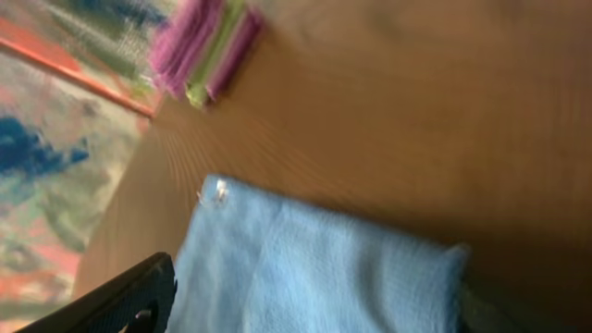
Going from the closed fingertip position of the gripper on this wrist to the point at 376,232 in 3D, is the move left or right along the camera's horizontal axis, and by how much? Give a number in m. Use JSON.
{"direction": "right", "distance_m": 0.041}

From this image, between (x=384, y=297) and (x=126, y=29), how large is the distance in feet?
3.514

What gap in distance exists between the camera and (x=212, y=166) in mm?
343

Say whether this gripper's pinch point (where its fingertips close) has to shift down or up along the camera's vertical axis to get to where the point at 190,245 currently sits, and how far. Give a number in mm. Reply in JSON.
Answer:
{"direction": "down", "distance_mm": 48}

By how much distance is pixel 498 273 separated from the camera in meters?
0.104

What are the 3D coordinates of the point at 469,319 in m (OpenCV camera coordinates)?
(0.042, 0.037, 0.071)

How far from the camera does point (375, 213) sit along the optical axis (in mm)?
152

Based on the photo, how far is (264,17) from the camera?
0.402 metres

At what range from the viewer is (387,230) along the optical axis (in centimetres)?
14.3

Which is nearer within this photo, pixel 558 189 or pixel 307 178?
pixel 558 189

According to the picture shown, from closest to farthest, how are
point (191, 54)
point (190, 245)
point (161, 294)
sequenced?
point (161, 294), point (190, 245), point (191, 54)

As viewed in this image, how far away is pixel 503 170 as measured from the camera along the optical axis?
0.374ft

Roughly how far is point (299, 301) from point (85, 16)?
1.053 meters

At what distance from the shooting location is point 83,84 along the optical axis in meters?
0.914

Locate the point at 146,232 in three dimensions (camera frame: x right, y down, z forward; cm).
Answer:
(-22.0, 10.1, 44.7)

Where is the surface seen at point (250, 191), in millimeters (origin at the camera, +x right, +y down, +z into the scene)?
(-37, 22, 256)

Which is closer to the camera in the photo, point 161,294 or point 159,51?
point 161,294

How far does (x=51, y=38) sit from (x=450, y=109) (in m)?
1.091

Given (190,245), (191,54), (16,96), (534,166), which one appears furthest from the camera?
(16,96)

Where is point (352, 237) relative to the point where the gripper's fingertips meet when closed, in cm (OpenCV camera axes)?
(3.1, 0.3, 6.1)

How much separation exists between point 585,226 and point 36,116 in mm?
1182

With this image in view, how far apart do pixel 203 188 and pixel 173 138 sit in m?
0.239

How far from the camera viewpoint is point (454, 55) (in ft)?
0.490

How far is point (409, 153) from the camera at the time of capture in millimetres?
149

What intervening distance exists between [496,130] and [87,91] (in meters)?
1.101

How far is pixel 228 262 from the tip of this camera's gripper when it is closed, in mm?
160

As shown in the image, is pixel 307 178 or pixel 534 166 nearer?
pixel 534 166
